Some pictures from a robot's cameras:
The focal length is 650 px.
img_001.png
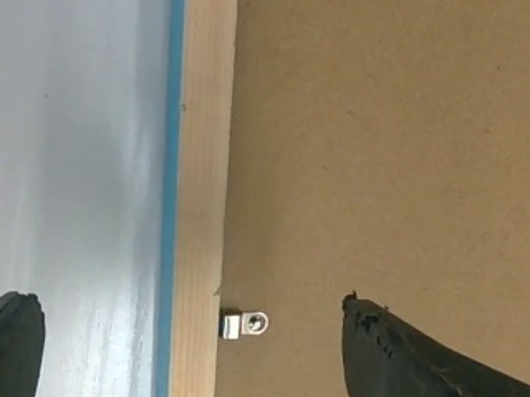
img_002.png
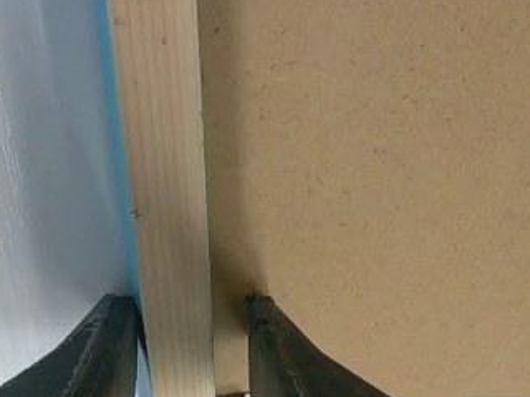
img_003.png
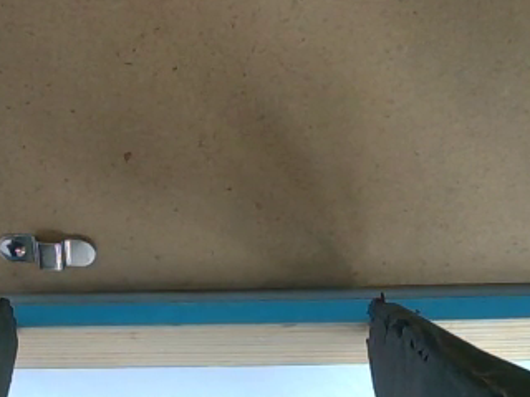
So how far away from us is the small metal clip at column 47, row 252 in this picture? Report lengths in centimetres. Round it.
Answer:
about 15 cm
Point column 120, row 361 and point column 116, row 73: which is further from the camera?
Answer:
point column 120, row 361
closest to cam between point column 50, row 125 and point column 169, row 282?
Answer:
point column 50, row 125
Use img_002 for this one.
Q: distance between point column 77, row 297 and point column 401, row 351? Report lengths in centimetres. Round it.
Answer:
about 9 cm
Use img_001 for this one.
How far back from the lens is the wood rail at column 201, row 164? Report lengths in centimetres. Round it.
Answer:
about 20 cm
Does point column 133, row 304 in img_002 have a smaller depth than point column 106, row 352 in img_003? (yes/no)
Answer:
yes
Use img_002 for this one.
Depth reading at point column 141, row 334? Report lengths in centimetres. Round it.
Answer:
about 14 cm
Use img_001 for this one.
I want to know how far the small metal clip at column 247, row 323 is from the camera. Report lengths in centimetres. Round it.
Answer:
about 21 cm
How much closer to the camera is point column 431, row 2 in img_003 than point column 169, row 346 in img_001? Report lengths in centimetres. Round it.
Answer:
8 cm
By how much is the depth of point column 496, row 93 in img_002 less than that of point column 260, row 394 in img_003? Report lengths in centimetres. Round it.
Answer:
4 cm
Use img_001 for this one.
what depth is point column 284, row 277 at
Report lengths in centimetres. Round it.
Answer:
about 21 cm
